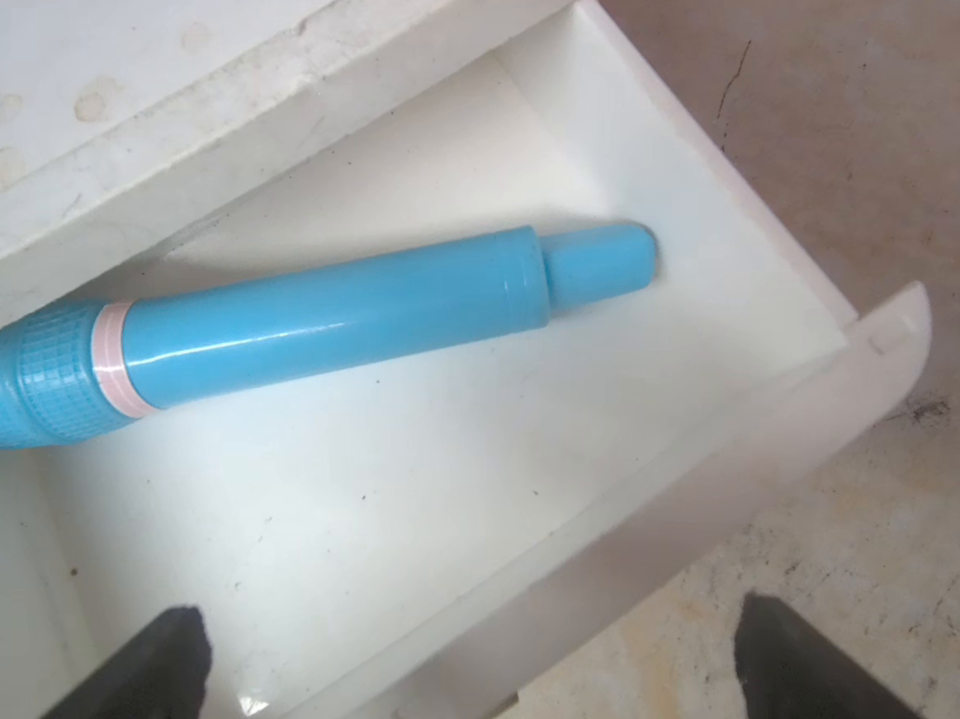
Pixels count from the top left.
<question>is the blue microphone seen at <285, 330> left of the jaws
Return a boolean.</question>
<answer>true</answer>
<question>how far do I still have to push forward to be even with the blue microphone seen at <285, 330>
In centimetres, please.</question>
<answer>9.2 centimetres ahead.</answer>
